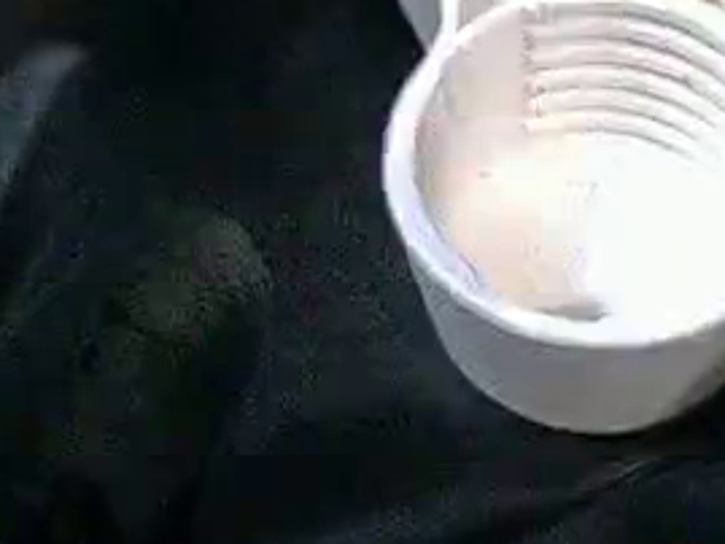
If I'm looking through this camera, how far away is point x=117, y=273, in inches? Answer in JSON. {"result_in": 3.5}
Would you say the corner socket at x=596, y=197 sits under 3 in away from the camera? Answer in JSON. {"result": false}
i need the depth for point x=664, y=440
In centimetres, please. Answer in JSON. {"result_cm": 14.4}
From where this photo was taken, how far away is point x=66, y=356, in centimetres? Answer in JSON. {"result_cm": 8.0}
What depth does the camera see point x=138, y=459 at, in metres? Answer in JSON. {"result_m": 0.081}
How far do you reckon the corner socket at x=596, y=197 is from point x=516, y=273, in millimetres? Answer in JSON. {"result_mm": 17}
